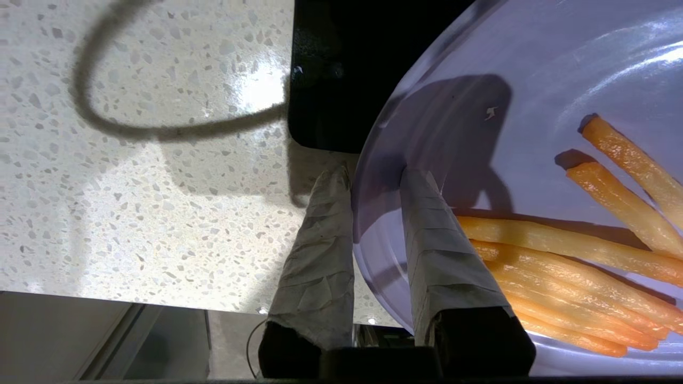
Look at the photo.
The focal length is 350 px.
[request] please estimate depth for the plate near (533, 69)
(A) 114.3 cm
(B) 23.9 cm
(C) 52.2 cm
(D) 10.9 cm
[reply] D
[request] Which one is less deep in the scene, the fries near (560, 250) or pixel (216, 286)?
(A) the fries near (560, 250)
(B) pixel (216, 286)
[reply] A
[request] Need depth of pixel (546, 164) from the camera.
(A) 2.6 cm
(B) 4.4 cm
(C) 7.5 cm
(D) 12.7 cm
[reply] D
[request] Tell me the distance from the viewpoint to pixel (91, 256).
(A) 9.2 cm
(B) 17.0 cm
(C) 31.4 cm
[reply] B
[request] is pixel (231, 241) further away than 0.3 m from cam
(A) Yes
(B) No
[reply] B
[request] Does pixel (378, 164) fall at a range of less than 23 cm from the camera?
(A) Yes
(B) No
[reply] A
